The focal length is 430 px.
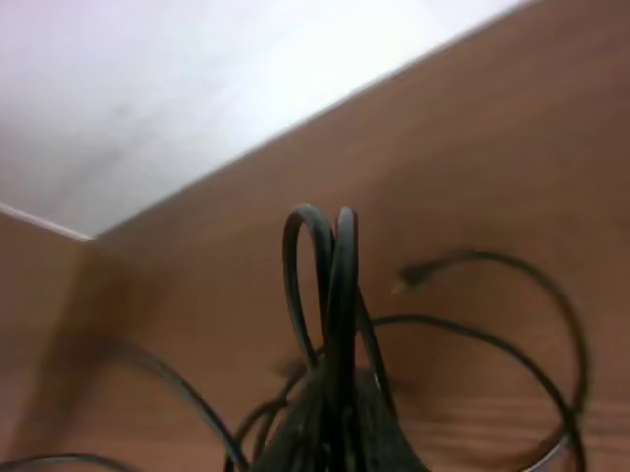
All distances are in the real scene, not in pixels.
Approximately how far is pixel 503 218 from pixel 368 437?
12.76 inches

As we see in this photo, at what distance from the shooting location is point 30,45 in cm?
56.7

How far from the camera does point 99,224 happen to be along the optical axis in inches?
39.75

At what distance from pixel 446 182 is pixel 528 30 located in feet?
0.582

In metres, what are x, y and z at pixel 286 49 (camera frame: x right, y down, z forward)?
(-0.034, -0.229, 0.524)

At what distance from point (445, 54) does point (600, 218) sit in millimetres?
275

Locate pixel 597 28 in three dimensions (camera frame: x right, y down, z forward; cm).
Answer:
(25.0, -18.4, 35.6)

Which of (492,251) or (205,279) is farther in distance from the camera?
(205,279)

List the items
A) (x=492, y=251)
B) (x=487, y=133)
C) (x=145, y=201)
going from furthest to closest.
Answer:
(x=145, y=201)
(x=487, y=133)
(x=492, y=251)

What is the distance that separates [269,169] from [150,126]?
8.31 inches

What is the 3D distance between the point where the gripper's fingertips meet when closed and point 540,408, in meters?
0.242

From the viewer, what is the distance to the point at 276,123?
2.108 feet

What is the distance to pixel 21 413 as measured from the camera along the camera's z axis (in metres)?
0.891

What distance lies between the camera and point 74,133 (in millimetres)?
719

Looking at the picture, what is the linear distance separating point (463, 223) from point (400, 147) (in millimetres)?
133

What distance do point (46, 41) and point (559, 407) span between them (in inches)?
26.79

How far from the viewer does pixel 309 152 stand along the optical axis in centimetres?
58.2

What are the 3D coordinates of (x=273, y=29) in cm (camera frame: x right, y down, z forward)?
(-4.8, -24.3, 50.2)

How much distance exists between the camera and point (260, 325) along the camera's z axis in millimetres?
502

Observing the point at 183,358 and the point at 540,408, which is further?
the point at 183,358

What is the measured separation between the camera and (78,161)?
0.791 metres

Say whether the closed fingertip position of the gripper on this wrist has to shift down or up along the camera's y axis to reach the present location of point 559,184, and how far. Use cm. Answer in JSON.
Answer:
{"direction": "up", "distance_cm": 7.6}

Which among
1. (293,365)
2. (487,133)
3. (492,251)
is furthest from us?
(293,365)

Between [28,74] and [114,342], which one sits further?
[114,342]

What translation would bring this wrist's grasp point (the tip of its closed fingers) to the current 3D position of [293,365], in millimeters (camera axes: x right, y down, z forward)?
(-28, 98, 347)

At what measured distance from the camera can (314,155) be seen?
571 mm

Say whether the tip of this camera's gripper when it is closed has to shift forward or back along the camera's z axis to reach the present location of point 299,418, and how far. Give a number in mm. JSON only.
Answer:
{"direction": "back", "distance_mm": 25}
